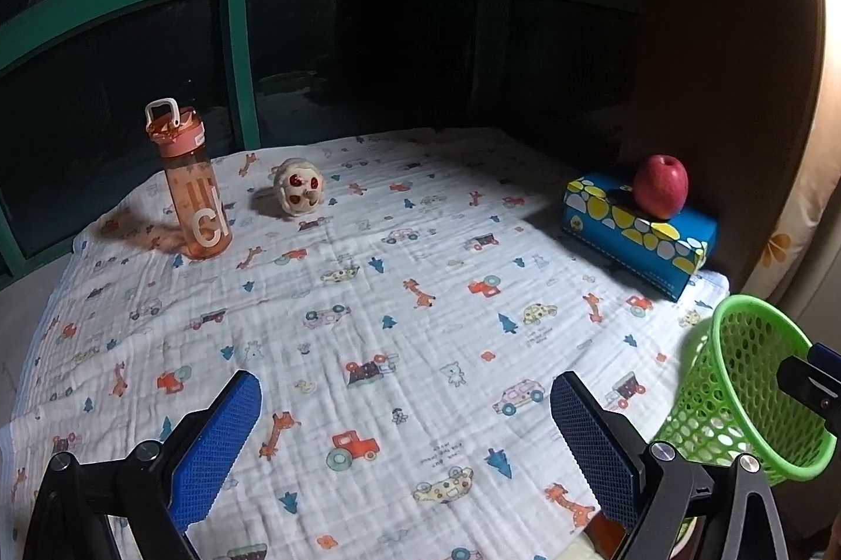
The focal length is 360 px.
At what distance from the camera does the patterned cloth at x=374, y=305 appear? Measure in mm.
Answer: 403 millimetres
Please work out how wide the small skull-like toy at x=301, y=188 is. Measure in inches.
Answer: 3.1 inches
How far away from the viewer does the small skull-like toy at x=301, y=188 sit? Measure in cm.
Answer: 51.0 centimetres
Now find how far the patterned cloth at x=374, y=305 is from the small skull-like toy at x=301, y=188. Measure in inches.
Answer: 9.0 inches
